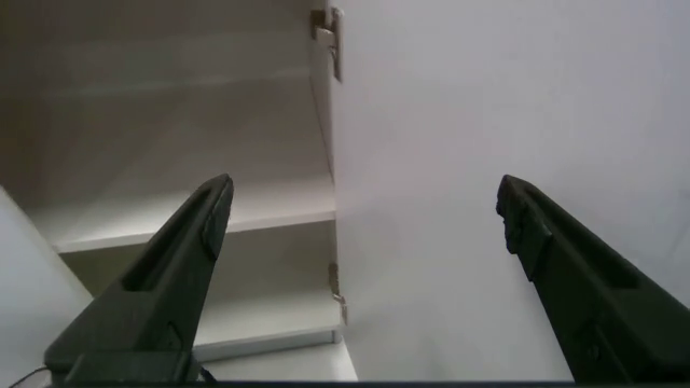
### From the camera, how far is the open door near x=485, y=162, in cm?
That's 15.4 cm.

### Find the depth of point x=585, y=170. I need it in cm.
Somewhere near 10.9 cm.

### Does point x=83, y=364 sit beyond the 9.5 cm mark from the camera?
No

### What's the straight distance from the open door near x=485, y=162 over to point x=341, y=232, in cm?
Best guess: 33.7 cm.

